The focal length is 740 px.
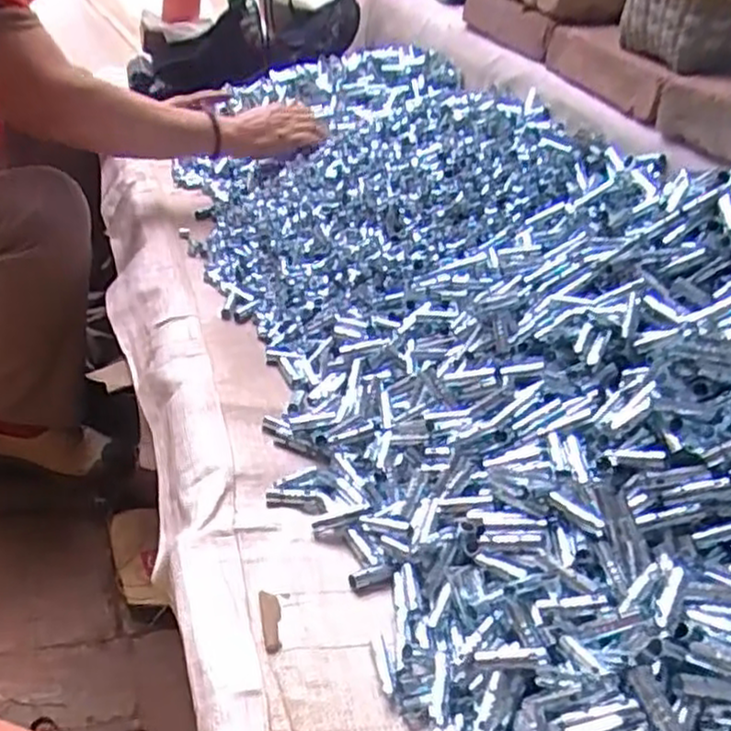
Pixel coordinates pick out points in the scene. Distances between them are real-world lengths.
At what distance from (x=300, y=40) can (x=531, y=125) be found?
582mm

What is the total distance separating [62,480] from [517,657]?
84.5 centimetres

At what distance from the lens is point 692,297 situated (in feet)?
1.950

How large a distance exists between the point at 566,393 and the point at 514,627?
0.189 metres

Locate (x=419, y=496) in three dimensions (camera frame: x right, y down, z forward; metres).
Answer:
(0.038, 0.096, 0.539)

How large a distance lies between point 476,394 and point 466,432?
0.119 feet

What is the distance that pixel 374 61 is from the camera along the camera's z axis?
4.022 feet

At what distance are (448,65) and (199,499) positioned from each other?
2.900 feet

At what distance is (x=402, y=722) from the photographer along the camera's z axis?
1.398ft

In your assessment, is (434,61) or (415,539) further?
(434,61)

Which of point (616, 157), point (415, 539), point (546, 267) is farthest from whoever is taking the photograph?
point (616, 157)

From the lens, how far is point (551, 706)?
0.401 meters

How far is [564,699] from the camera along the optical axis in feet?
1.315

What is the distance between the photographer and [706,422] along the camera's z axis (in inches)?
20.03

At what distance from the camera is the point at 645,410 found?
51.9cm

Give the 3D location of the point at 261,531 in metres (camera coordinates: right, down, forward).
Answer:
(-0.075, 0.118, 0.516)

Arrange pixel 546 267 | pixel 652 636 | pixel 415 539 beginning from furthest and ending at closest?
pixel 546 267 > pixel 415 539 > pixel 652 636

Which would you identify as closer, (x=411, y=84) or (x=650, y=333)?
(x=650, y=333)

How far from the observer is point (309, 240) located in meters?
0.822

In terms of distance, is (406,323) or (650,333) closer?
(650,333)

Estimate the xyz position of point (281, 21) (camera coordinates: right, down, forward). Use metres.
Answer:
(-0.158, -0.637, 1.376)

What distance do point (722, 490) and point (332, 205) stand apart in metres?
0.520

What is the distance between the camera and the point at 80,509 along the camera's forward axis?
1.066m
